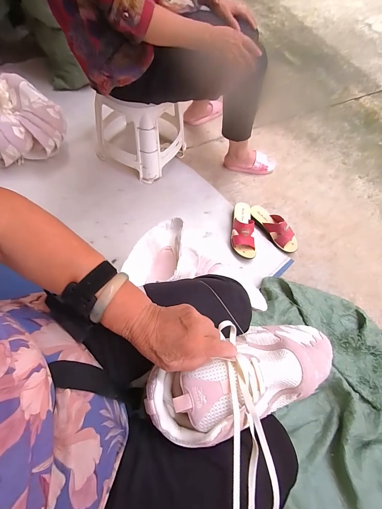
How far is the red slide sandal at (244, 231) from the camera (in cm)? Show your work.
Edge pixels: (240, 202), (244, 258)
Physical size ≈ 20.8 cm
Size in the image = sqrt((244 - 240)^2 + (258 - 202)^2) = 56 px
Focal length ≈ 250 px
Distance from the camera = focal length * physical size / size in the image = 250 * 20.8 / 56 = 92.9 cm
